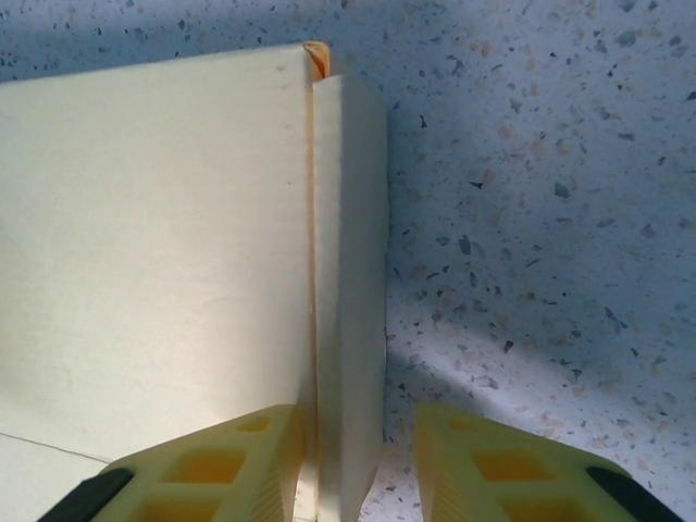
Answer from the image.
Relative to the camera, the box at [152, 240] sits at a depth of 0.10 meters.
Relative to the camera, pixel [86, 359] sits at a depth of 0.12 meters.
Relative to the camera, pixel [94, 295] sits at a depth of 0.11 meters.
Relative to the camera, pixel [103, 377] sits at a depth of 0.12 meters.
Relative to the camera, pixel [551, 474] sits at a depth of 0.06 meters.
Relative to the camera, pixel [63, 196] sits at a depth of 0.11 meters.
